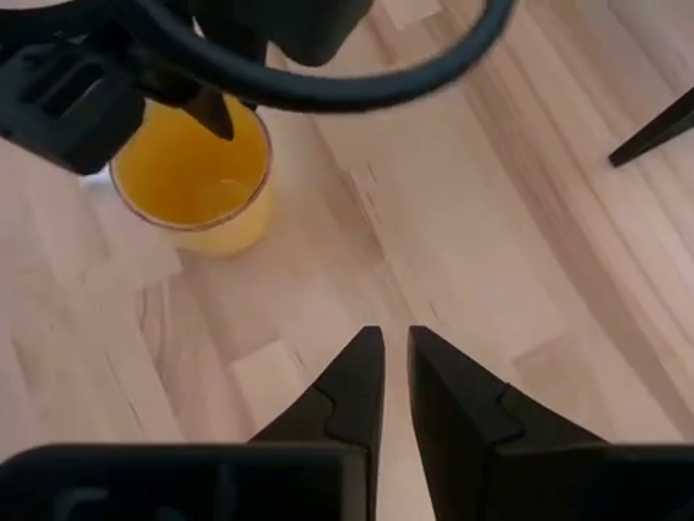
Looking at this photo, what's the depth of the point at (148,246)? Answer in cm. ~35.9 cm
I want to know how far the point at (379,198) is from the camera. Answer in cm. ~35.6 cm
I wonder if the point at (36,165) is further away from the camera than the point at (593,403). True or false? true
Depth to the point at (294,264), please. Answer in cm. ~35.0 cm
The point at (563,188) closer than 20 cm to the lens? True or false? false
